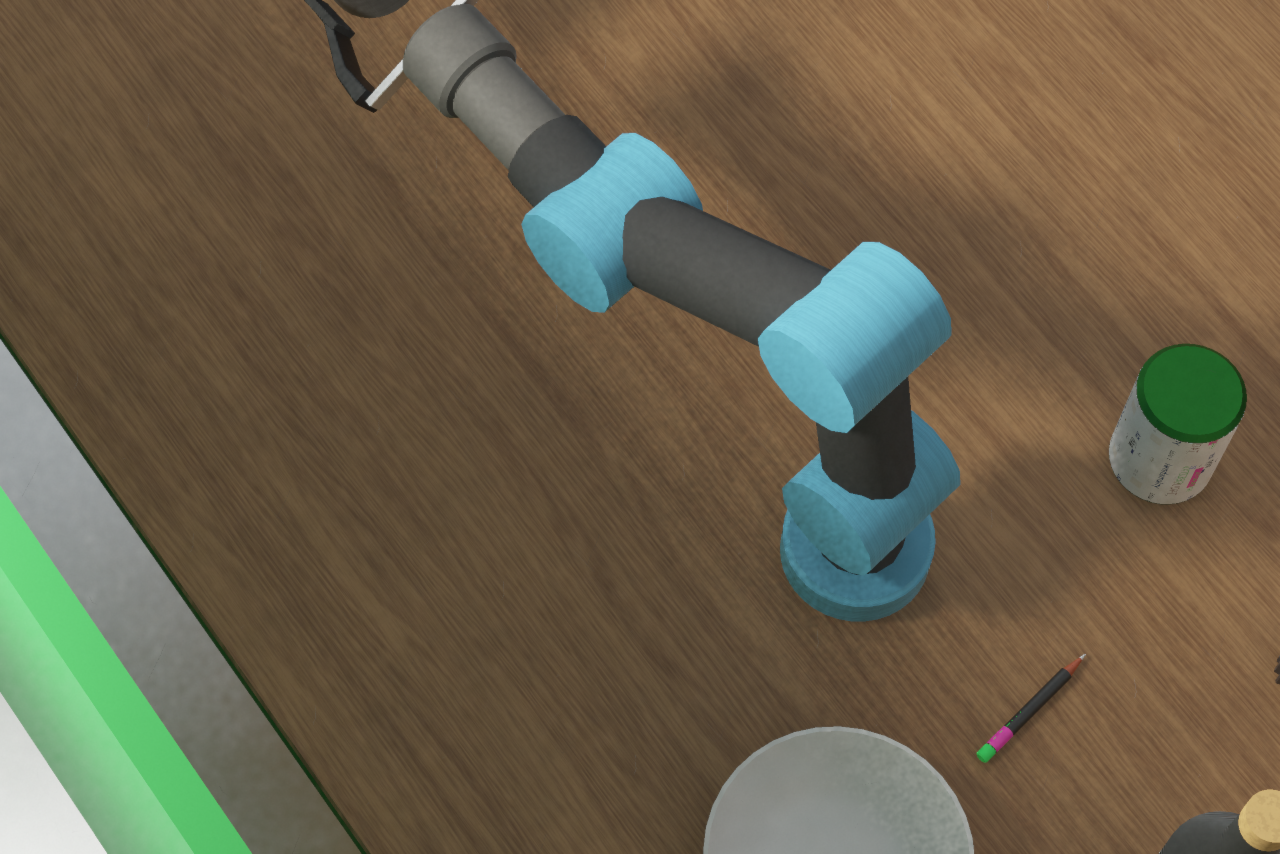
(1) Estimate the real-world distance between the can at [1177, 423] and the pen at [1028, 711]. Use centimeters. Format: JSON
Solution: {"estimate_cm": 22}
(2) What depth would a depth sensor at the camera report for the pen at [1028, 711], in centimeters? Format: JSON
Solution: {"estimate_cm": 179}
(3) If I'm looking through this camera, how far away is the can at [1177, 423], in centimeters? Format: JSON
Solution: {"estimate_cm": 177}
(4) Where along the depth axis is the point at [740, 661], counting from the camera, in centimeters? Format: JSON
Solution: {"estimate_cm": 181}
(5) Check whether the distance from the camera to the point at [947, 344] is below 400 cm. Format: JSON
Solution: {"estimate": true}
(6) distance from camera to the point at [352, 519], in centimeters? Format: JSON
Solution: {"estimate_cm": 185}
